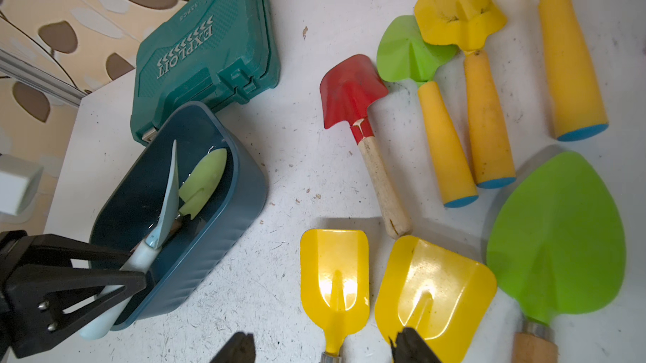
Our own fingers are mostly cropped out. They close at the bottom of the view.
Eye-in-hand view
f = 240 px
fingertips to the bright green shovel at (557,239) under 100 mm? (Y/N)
N
